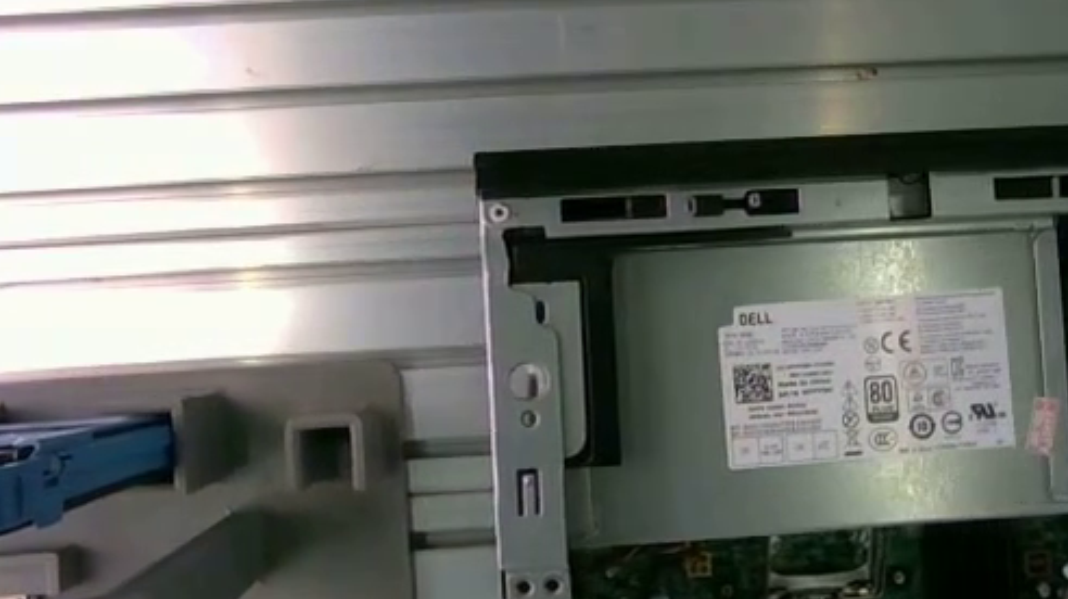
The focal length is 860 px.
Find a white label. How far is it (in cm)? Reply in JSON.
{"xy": [873, 378], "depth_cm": 22.5}
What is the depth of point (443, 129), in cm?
38.1
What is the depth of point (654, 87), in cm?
38.5
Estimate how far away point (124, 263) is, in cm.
37.6
